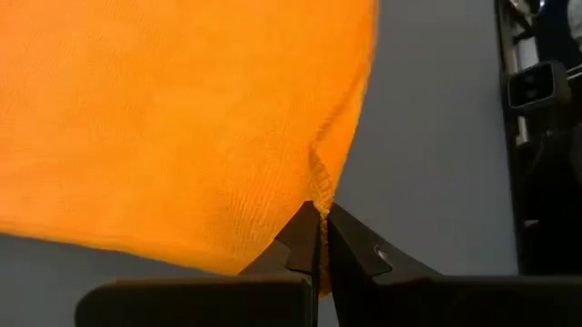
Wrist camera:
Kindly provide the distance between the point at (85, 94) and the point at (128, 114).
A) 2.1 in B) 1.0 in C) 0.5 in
B
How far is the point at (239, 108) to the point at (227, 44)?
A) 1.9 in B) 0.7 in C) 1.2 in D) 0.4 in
A
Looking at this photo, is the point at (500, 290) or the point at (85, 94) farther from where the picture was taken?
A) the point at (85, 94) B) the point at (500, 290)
A
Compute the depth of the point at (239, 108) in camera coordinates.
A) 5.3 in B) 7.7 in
B
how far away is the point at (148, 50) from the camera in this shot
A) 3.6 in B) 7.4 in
B
